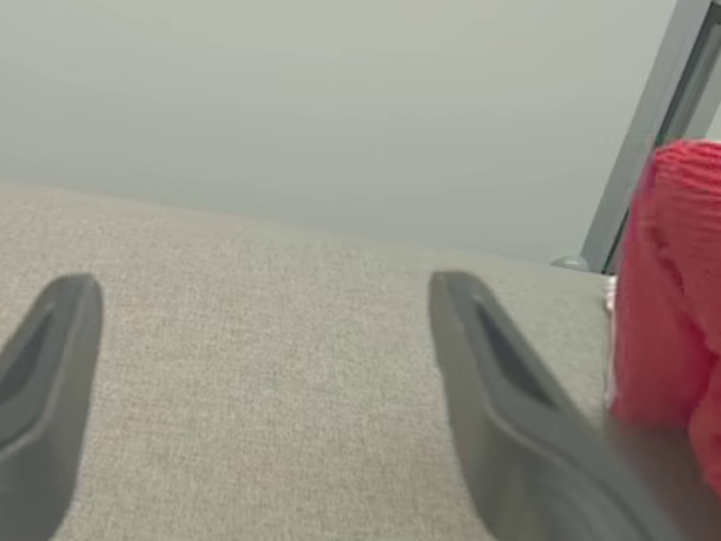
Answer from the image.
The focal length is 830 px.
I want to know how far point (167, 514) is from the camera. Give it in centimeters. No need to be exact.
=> Approximately 26 centimeters.
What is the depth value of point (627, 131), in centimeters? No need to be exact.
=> Approximately 75 centimeters.
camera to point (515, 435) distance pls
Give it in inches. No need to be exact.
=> Approximately 3 inches.
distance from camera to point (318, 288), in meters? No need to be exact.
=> Approximately 0.40 meters.
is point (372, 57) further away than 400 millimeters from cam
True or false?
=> True.
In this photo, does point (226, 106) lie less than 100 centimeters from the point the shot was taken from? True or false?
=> True.
